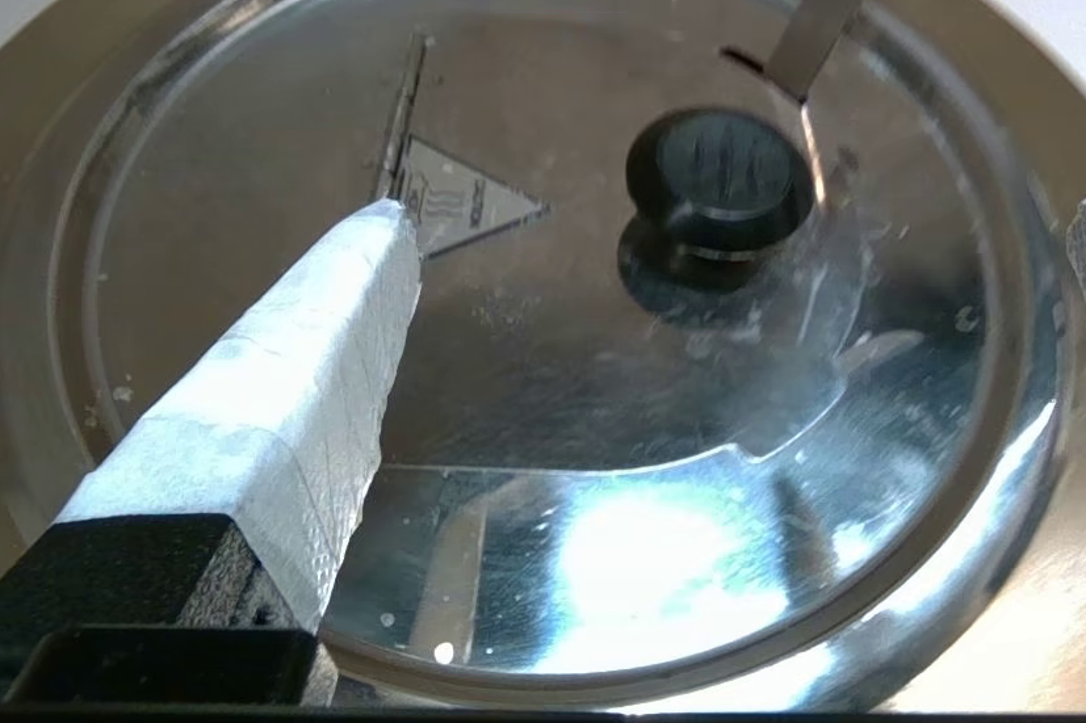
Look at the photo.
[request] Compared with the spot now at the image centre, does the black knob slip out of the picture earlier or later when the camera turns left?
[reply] earlier
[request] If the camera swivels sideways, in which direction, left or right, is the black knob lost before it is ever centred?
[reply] left
